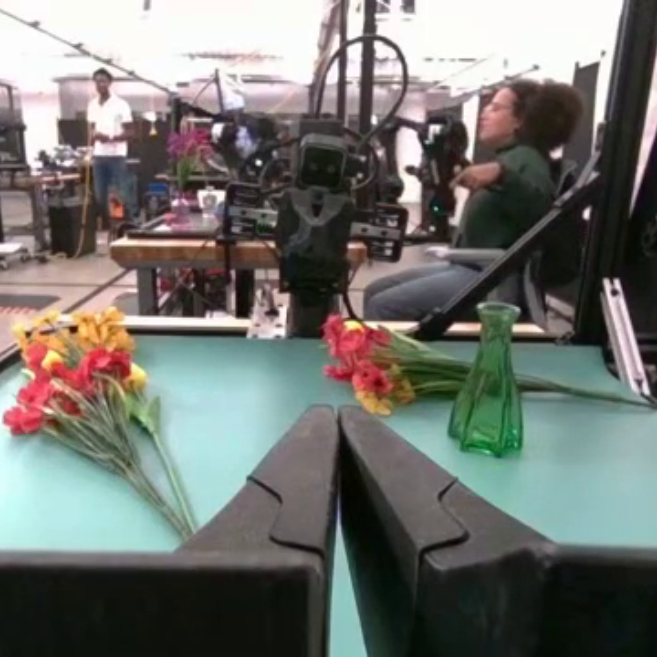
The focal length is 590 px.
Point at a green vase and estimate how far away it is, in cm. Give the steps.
Position in the image: (488, 407)
Endpoints: (486, 303), (486, 453)
Size in the image = 453 - 303 = 150 px
Actual size ≈ 13.2 cm
Depth = focal length * actual size / size in the image = 590 * 13.2 / 150 = 51.9 cm
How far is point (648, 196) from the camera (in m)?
3.133
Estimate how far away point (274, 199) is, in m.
0.601
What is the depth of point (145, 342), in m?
0.806
